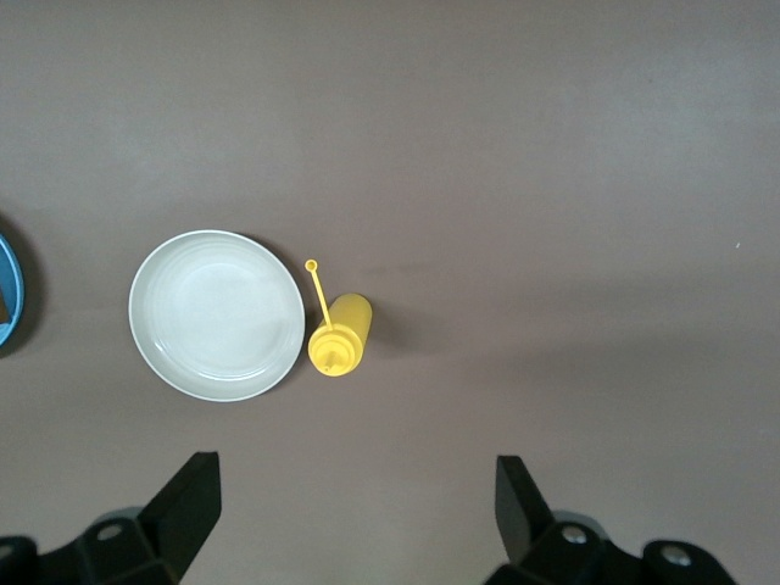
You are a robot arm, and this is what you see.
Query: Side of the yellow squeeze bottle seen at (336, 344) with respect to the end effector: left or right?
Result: left
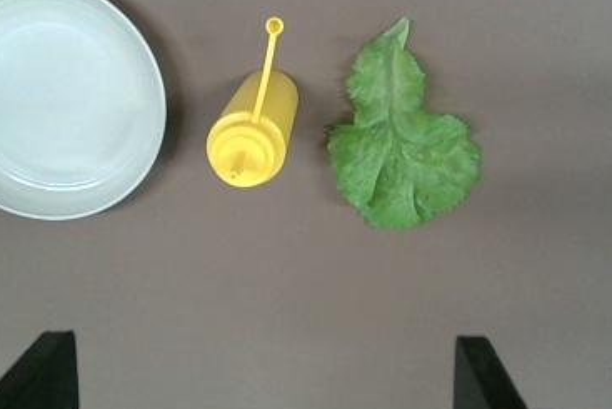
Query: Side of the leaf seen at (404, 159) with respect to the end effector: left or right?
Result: right
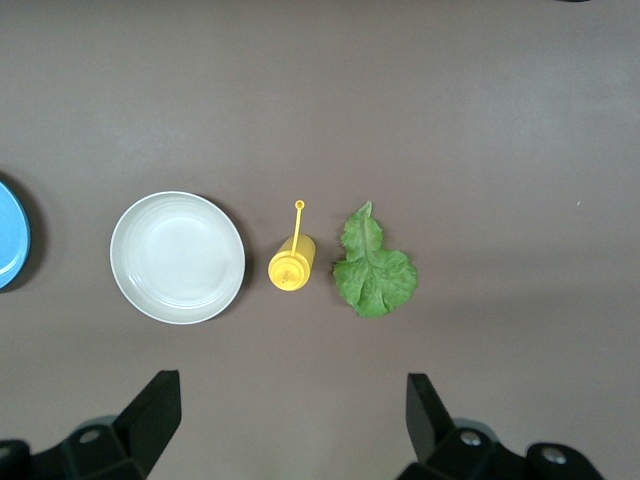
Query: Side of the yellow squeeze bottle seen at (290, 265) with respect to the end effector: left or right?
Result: left
